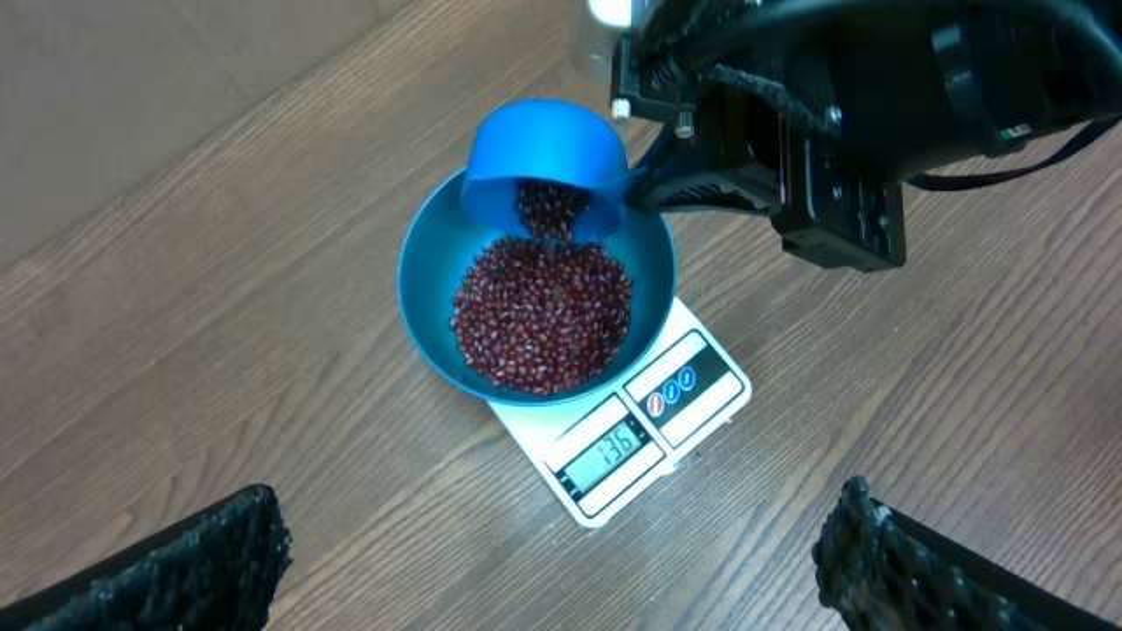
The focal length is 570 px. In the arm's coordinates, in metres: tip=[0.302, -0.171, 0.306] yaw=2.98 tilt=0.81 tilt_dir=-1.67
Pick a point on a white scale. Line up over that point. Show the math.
White scale: at (609, 440)
Going straight down, the gripper lands at: (587, 524)
Error right in the image ≈ 0.015 m
Error up in the image ≈ 0.054 m
Image right, in the arm's axes = (cos(yaw), sin(yaw)) = (cos(2.98), sin(2.98)) = (-0.987, 0.161)
Image up, in the arm's axes = (-sin(yaw), cos(yaw)) = (-0.161, -0.987)
Move = error right * image right + error up * image up = 0.015 * (-0.987, 0.161) + 0.054 * (-0.161, -0.987) = (-0.023, -0.051) m
Target = tip + move = (0.302, -0.171) + (-0.023, -0.051) = (0.279, -0.222) m
Distance to move = sqrt((-0.023)^2 + (-0.051)^2) = 0.056 m
Lined up before moving (within 0.02 m)? 0.056 >= 0.02, so no
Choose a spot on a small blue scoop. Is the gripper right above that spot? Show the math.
Small blue scoop: at (544, 139)
Going straight down, the gripper lands at: (587, 524)
Error right in the image ≈ -0.016 m
Error up in the image ≈ 0.166 m
Image right, in the arm's axes = (cos(yaw), sin(yaw)) = (cos(2.98), sin(2.98)) = (-0.987, 0.161)
Image up, in the arm's axes = (-sin(yaw), cos(yaw)) = (-0.161, -0.987)
Move = error right * image right + error up * image up = -0.016 * (-0.987, 0.161) + 0.166 * (-0.161, -0.987) = (-0.011, -0.166) m
Target = tip + move = (0.302, -0.171) + (-0.011, -0.166) = (0.291, -0.337) m
Distance to move = sqrt((-0.011)^2 + (-0.166)^2) = 0.166 m
Lined up (within 0.02 m)? 0.166 >= 0.02, so no
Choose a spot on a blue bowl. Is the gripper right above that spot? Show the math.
Blue bowl: at (449, 235)
Going straight down, the gripper lands at: (587, 524)
Error right in the image ≈ -0.089 m
Error up in the image ≈ 0.182 m
Image right, in the arm's axes = (cos(yaw), sin(yaw)) = (cos(2.98), sin(2.98)) = (-0.987, 0.161)
Image up, in the arm's axes = (-sin(yaw), cos(yaw)) = (-0.161, -0.987)
Move = error right * image right + error up * image up = -0.089 * (-0.987, 0.161) + 0.182 * (-0.161, -0.987) = (0.059, -0.194) m
Target = tip + move = (0.302, -0.171) + (0.059, -0.194) = (0.361, -0.365) m
Distance to move = sqrt(0.059^2 + (-0.194)^2) = 0.203 m
Lined up (within 0.02 m)? 0.203 >= 0.02, so no
